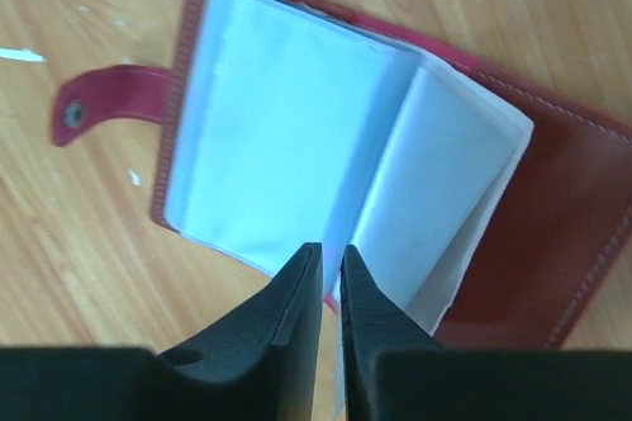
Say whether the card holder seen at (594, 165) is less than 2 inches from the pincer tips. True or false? False
